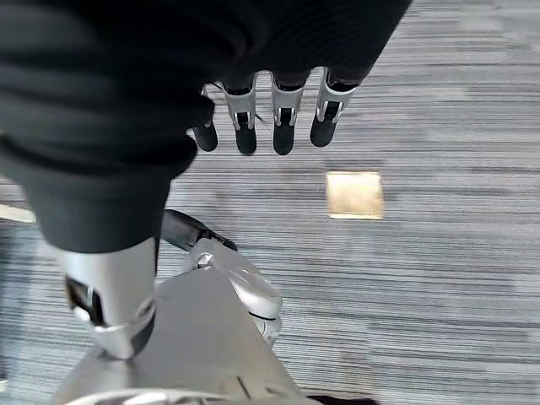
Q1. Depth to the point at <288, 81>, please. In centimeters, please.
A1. Approximately 11.9 centimeters.

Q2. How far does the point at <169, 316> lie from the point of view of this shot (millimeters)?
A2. Approximately 120 millimeters.

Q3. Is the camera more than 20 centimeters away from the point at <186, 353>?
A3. No.

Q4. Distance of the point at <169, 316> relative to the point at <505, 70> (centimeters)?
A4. Approximately 87.8 centimeters.

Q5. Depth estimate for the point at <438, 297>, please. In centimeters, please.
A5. Approximately 54.5 centimeters.

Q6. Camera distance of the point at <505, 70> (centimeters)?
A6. Approximately 61.2 centimeters.

